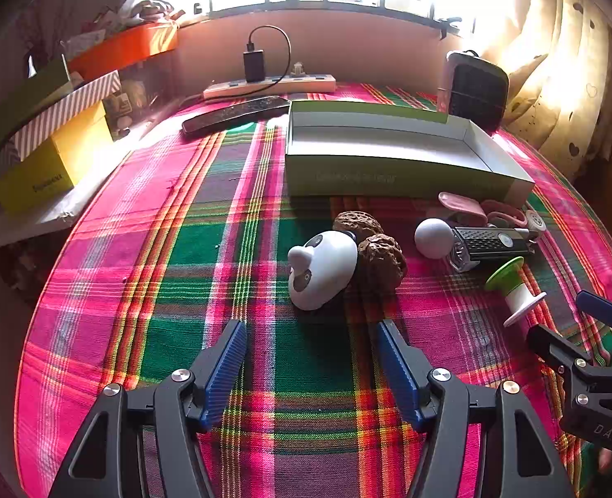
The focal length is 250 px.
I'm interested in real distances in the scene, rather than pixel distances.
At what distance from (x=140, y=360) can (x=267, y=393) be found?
0.07m

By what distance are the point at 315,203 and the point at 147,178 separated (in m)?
0.19

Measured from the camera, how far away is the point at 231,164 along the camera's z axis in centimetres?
23.1

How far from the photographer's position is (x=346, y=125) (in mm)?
279

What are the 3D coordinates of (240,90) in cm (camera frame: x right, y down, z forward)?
(-12.4, -29.9, 39.9)

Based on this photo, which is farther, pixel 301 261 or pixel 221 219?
pixel 221 219

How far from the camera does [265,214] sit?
0.588 feet

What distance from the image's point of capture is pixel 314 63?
1.635 feet

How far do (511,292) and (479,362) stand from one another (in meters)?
0.04

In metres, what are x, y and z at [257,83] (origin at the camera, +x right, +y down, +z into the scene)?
(-0.093, -0.314, 0.400)

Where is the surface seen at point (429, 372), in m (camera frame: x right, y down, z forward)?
(0.042, 0.042, 0.072)

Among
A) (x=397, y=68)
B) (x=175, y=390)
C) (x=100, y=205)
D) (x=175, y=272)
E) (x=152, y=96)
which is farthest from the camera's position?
(x=397, y=68)

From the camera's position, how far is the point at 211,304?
13.3cm

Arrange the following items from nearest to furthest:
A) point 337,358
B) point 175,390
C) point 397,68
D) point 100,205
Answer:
point 175,390 → point 337,358 → point 100,205 → point 397,68

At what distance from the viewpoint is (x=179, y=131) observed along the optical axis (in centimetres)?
30.7

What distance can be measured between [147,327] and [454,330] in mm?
174

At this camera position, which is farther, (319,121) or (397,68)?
(397,68)

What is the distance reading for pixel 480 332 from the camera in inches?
4.53

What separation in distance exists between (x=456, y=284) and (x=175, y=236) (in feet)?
0.64

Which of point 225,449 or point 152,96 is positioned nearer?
point 225,449

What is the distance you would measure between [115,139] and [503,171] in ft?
1.95

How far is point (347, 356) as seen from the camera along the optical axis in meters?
0.11

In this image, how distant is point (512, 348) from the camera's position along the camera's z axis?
0.10 metres
